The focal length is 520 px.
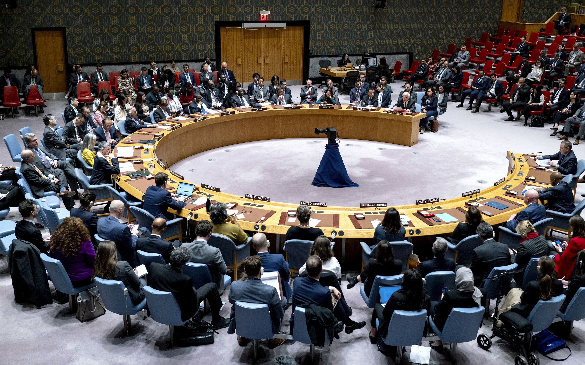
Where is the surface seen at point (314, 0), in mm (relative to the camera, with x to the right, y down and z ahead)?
(776, -6458, 18469)

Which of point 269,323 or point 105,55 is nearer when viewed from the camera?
point 269,323

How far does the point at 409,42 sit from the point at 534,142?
9.30 metres

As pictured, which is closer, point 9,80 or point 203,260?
point 203,260

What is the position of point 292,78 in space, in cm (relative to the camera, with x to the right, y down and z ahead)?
(-2, -387, 1930)

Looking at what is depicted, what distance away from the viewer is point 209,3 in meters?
17.3

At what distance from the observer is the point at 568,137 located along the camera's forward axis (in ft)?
41.9

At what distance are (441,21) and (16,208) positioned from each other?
17442 mm

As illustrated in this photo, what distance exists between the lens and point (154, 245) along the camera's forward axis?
5.20 meters

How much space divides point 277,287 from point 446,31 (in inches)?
733

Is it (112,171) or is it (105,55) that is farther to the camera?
(105,55)

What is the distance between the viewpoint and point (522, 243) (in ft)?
17.5

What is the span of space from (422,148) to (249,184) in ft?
15.1

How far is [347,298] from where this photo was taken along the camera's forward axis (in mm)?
5750

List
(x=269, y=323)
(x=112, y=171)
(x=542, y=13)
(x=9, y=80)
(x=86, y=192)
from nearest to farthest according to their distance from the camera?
(x=269, y=323) → (x=86, y=192) → (x=112, y=171) → (x=9, y=80) → (x=542, y=13)

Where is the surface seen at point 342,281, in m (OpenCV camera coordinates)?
(0.58, 1.15, 6.08)

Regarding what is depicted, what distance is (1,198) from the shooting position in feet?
22.7

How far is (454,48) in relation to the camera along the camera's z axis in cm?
2045

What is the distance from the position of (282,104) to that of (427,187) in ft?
17.0

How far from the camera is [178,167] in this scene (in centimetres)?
1048

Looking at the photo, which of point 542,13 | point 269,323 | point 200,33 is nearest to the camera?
point 269,323

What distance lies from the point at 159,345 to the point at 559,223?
17.2ft

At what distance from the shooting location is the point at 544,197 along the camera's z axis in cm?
704
